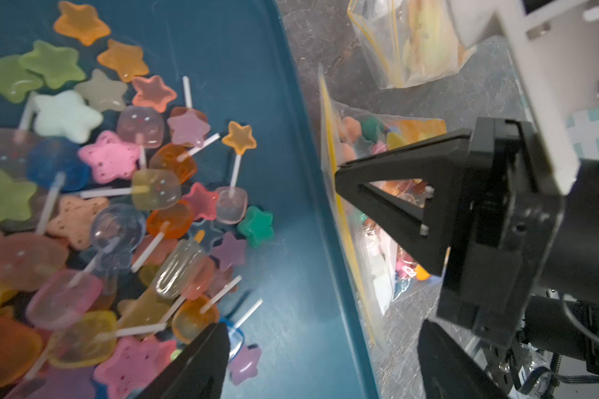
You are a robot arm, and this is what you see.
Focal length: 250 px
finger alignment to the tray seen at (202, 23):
8.9 centimeters left, 10.8 centimeters up
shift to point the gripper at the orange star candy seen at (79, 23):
14.3 centimeters left, 10.4 centimeters up
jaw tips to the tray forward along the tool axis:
16.3 centimeters
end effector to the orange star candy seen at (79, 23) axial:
11.4 centimeters
